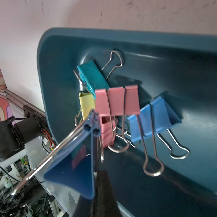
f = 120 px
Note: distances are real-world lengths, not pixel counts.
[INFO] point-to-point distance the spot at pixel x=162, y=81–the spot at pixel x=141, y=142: 0.083 m
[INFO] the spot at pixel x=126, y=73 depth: 0.152 m
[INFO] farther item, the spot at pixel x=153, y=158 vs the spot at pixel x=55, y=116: The spot at pixel x=55, y=116
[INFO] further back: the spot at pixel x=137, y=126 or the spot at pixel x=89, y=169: The spot at pixel x=137, y=126
